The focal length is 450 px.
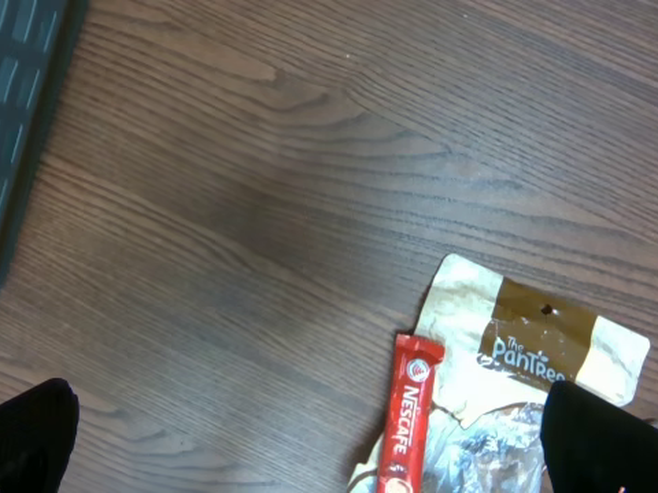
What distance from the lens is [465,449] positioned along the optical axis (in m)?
0.323

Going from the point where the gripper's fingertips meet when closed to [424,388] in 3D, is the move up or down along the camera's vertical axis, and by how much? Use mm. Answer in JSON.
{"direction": "down", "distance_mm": 64}

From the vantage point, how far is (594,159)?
311 mm

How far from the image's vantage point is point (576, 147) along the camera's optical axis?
31.0cm

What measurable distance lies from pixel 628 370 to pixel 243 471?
0.292 metres

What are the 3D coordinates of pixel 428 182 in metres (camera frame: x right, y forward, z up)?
(0.069, 0.315, 0.044)

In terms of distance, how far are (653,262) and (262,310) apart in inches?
10.92

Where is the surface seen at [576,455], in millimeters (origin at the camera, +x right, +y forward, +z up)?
(44, 80, -37)

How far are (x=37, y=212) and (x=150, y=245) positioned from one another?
0.294 feet

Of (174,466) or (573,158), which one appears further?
(174,466)

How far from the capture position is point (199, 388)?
33.7 centimetres

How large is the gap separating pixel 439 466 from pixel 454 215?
0.596 feet

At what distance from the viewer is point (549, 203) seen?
316 millimetres

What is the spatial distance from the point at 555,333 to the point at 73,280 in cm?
35.2

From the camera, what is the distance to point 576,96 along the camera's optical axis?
0.306m

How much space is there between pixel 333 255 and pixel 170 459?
0.209 m

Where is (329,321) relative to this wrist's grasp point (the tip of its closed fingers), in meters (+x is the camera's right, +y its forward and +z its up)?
(0.006, 0.233, -0.021)

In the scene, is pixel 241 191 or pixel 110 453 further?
pixel 110 453

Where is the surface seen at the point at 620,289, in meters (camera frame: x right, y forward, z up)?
(0.205, 0.322, -0.030)

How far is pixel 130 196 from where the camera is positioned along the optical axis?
0.318 m

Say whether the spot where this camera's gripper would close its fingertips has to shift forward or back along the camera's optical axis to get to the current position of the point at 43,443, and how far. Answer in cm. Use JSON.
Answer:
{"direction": "back", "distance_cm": 2.0}

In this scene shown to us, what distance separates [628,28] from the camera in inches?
11.83

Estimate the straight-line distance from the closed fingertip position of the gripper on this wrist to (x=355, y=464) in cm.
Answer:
28.3

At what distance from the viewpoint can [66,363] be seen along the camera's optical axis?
33.6 cm
